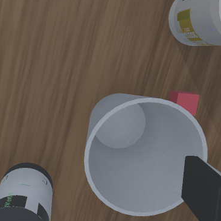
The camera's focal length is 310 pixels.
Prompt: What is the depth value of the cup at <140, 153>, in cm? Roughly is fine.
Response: Maybe 31 cm.

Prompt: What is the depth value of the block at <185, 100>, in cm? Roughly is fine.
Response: Maybe 31 cm.

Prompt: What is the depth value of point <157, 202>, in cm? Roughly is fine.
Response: Maybe 24 cm.

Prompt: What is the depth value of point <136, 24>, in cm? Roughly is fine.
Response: Maybe 31 cm.

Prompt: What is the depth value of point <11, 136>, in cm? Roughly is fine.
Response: Maybe 31 cm.

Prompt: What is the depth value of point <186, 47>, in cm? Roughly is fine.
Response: Maybe 32 cm.

